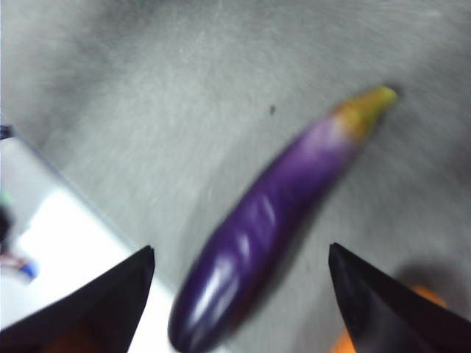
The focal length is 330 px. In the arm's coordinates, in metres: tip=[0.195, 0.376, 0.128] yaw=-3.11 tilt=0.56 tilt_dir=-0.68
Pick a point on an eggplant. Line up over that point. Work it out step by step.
Eggplant: pixel (276, 221)
Spot straight below the gripper: (304, 222)
Offset right in the image: about -0.015 m
Offset up in the image: about 0.001 m
Image right, in the arm's axes = (cos(yaw), sin(yaw)) = (cos(-3.11), sin(-3.11)) = (-1.000, -0.032)
Image up, in the arm's axes = (-sin(yaw), cos(yaw)) = (0.032, -1.000)
Move = offset right * image right + offset up * image up = -0.015 * (-1.000, -0.032) + 0.001 * (0.032, -1.000) = (0.015, -0.001) m
New position = tip + move = (0.195, 0.376) + (0.015, -0.001) = (0.210, 0.375) m
Distance to move = sqrt(0.015^2 + (-0.001)^2) = 0.015 m
Lined up before moving (within 0.02 m)? 0.015 < 0.02, so yes
